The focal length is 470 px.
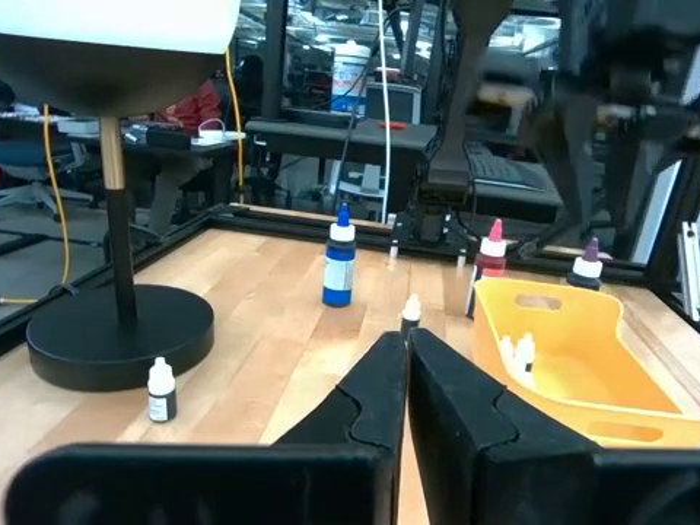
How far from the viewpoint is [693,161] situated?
627mm

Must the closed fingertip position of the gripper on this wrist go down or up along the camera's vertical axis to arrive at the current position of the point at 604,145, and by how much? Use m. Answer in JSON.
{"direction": "up", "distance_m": 0.100}

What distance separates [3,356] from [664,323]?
0.73 metres

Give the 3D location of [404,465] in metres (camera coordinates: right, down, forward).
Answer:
(0.039, 0.145, 0.333)

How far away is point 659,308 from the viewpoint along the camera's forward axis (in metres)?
0.64

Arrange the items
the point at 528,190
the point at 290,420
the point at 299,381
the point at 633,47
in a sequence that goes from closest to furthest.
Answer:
the point at 633,47 < the point at 290,420 < the point at 299,381 < the point at 528,190

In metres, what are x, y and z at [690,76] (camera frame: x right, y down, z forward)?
(0.211, -0.115, 0.284)

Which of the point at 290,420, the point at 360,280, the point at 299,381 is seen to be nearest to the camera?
the point at 290,420

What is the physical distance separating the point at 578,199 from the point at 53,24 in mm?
322

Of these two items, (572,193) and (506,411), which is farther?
(572,193)

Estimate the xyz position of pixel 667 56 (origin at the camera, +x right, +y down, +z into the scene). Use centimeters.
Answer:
(18.6, -12.1, 26.9)

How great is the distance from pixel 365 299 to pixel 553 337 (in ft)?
0.73

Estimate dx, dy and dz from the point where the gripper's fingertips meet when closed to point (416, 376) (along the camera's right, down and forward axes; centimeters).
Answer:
(-0.1, 0.1, -2.2)

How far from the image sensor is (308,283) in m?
0.61

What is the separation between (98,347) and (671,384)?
1.747 feet

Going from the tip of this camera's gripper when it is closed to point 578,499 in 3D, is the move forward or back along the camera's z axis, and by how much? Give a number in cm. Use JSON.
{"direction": "back", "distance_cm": 7.2}

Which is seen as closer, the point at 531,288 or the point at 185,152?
the point at 531,288

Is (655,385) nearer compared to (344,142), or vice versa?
(655,385)

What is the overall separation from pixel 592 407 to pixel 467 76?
47.8cm

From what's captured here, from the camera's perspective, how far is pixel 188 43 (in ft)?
0.98

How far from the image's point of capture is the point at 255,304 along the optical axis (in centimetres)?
54.1

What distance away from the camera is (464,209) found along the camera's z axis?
74.3 cm

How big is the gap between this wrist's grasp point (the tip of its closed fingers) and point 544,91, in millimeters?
253

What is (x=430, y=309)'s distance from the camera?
0.57m

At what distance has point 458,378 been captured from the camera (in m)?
0.08

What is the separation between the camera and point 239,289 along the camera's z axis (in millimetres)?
575

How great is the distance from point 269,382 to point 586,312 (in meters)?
0.30
